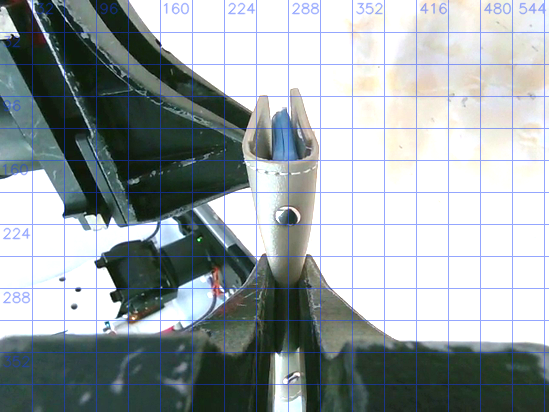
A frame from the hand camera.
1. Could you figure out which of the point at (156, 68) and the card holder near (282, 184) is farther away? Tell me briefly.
That's the point at (156, 68).
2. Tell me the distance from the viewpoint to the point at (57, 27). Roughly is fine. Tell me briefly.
I'd estimate 0.13 m.
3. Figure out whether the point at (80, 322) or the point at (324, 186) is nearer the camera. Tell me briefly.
Pretty sure it's the point at (324, 186).
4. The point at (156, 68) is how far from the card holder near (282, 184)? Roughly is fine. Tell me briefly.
Just about 0.11 m.
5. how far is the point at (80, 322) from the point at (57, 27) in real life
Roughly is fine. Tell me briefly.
Around 0.39 m.
